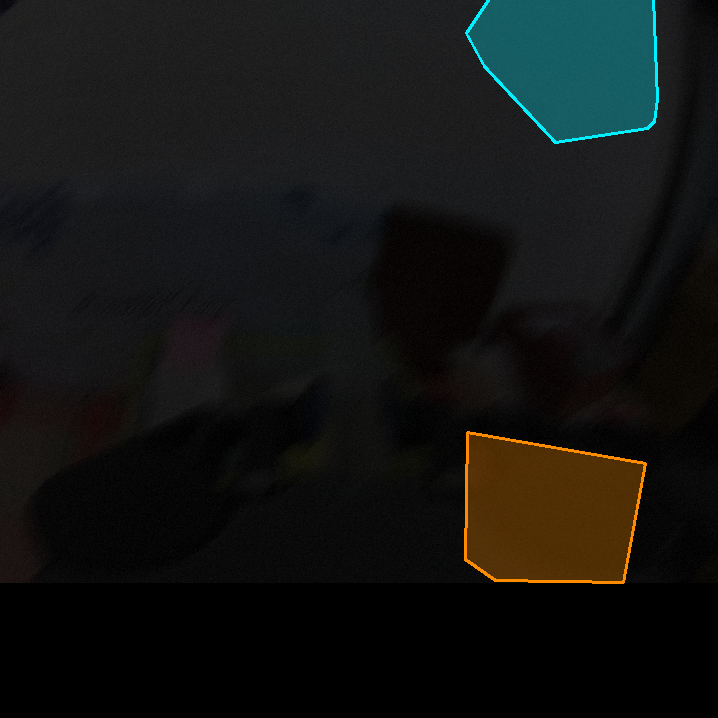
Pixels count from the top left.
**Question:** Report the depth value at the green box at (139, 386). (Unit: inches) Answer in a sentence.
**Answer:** Along the camera's viewing axis, the green box at (139, 386) is 10.1 inches out.

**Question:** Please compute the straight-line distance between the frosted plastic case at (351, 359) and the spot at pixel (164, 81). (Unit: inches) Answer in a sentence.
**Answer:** The vector from the frosted plastic case at (351, 359) to the spot at pixel (164, 81) has a length of 11.1 inches.

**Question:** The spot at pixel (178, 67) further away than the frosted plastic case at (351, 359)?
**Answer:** Yes.

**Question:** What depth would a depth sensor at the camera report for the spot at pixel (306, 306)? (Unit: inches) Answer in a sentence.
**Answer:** Measured from the camera, the spot at pixel (306, 306) is 14.2 inches away.

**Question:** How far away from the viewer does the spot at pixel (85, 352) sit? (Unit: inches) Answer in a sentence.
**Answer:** Relative to the camera, the spot at pixel (85, 352) sits at a depth of 11.3 inches.

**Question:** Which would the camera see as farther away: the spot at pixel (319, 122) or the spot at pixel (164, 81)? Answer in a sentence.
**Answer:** Of the pair the spot at pixel (319, 122) and the spot at pixel (164, 81), the one farther out is the spot at pixel (319, 122).

